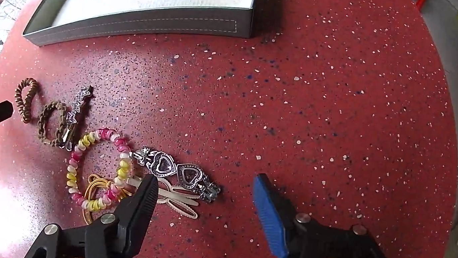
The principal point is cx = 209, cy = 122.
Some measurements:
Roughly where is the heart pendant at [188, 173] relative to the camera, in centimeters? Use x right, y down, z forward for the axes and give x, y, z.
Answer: (-1.1, 3.2, 13.9)
